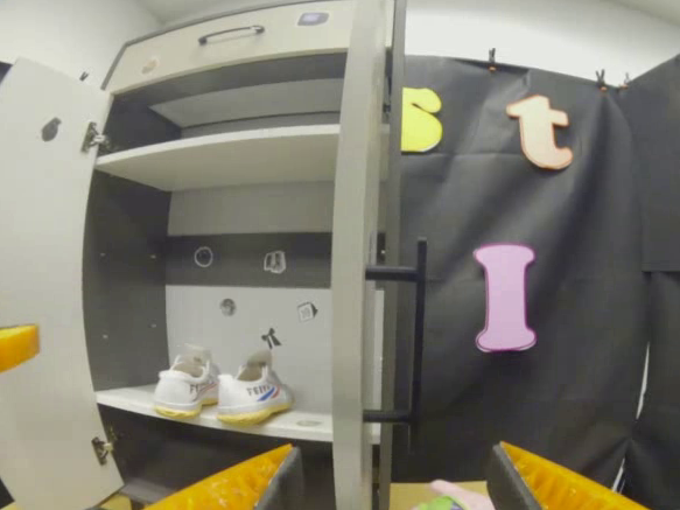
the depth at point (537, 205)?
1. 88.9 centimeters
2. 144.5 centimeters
1. 88.9 centimeters
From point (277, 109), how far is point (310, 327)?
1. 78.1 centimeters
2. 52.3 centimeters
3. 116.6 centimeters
2. 52.3 centimeters
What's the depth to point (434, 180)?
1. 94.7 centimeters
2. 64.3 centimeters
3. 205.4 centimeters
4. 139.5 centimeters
1. 94.7 centimeters
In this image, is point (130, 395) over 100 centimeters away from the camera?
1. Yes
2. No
2. No
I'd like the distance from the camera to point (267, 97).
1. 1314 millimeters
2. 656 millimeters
2. 656 millimeters
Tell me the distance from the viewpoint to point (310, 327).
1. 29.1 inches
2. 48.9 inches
1. 29.1 inches
